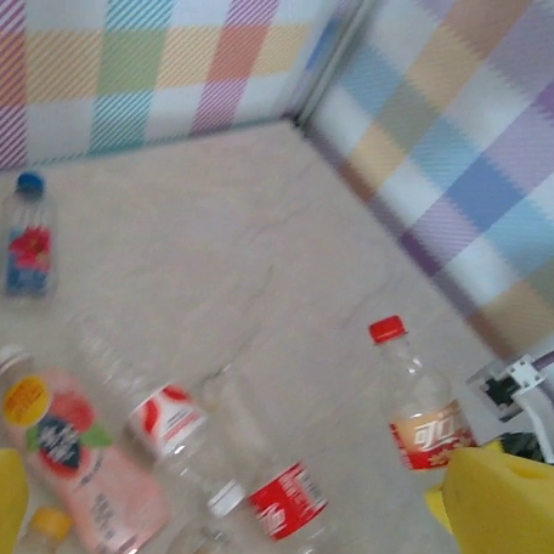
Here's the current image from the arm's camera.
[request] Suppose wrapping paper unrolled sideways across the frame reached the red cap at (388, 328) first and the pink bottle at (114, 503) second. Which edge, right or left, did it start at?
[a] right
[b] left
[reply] a
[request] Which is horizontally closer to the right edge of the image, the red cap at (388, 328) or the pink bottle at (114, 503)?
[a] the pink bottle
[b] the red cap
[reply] b
